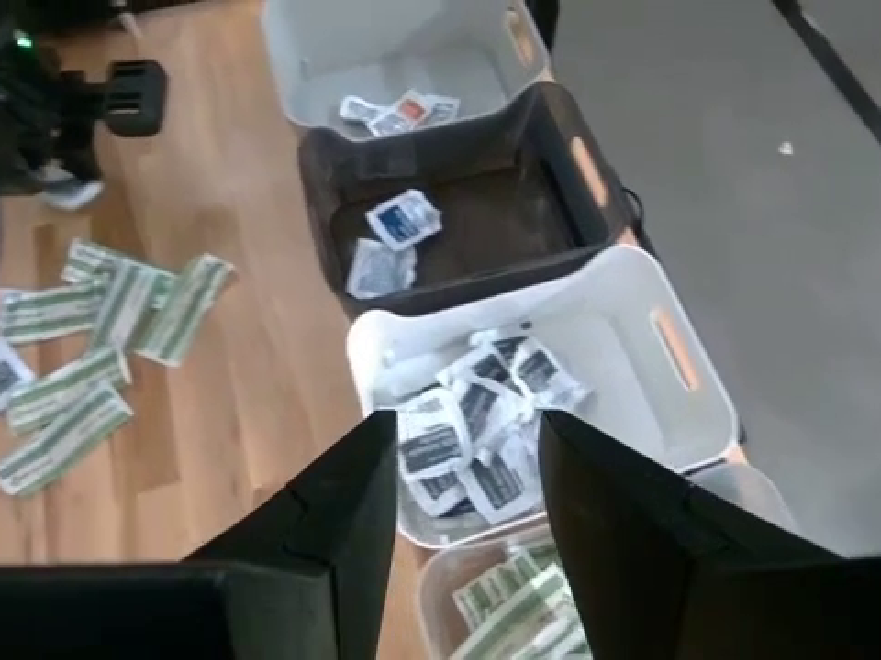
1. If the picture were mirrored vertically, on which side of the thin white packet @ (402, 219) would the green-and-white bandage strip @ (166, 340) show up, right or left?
Left
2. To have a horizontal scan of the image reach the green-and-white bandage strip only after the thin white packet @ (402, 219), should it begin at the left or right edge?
Right
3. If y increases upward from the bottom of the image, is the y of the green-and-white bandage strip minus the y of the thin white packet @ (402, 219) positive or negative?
Negative
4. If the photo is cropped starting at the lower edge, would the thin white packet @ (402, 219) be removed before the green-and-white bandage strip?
No
